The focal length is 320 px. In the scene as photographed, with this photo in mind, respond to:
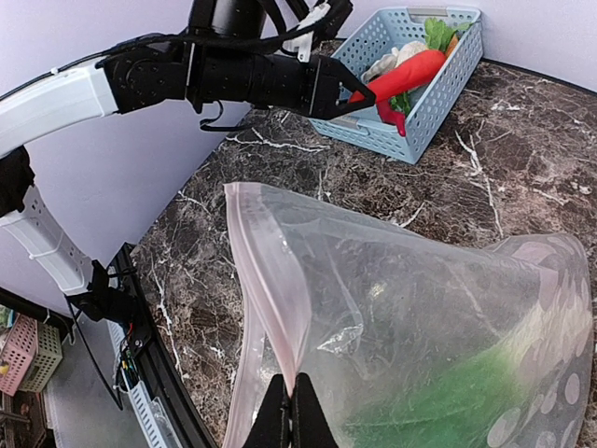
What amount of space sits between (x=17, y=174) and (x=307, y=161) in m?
0.430

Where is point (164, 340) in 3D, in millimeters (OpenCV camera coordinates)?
(-211, 194, 486)

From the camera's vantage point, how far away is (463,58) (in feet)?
1.215

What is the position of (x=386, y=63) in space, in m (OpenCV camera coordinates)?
(0.155, -0.258, 0.451)

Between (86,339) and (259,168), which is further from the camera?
(86,339)

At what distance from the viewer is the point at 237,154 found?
63.1 centimetres

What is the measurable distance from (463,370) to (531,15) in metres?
0.477

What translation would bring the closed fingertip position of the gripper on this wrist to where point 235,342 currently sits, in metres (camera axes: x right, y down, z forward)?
(-0.075, 0.109, 0.320)

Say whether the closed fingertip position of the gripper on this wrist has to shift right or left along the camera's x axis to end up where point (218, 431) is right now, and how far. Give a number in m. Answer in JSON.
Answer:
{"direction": "left", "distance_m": 0.094}

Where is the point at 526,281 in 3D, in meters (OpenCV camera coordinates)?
(0.207, 0.050, 0.223)

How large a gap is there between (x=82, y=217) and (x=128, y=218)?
0.366ft

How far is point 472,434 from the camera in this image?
0.196 meters

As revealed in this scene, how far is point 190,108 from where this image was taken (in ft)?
2.170

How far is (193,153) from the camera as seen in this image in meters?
0.712

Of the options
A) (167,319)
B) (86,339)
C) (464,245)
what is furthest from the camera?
(86,339)

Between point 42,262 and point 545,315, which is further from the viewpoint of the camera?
point 42,262

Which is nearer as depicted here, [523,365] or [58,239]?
[523,365]

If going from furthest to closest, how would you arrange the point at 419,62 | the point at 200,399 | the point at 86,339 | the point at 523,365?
the point at 86,339, the point at 200,399, the point at 419,62, the point at 523,365

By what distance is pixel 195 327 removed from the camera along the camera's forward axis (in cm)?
46.5

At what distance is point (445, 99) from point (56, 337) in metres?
1.017

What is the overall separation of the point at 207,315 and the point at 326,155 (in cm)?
30.9

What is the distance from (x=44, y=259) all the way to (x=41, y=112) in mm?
243

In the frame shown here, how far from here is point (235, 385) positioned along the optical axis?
1.231 feet

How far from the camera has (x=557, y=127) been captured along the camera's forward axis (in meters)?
0.304

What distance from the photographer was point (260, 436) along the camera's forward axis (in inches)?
2.40

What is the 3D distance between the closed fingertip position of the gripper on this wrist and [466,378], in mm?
199

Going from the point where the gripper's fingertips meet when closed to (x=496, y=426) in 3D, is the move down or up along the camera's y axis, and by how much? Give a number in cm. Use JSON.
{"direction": "down", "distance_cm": 11.7}
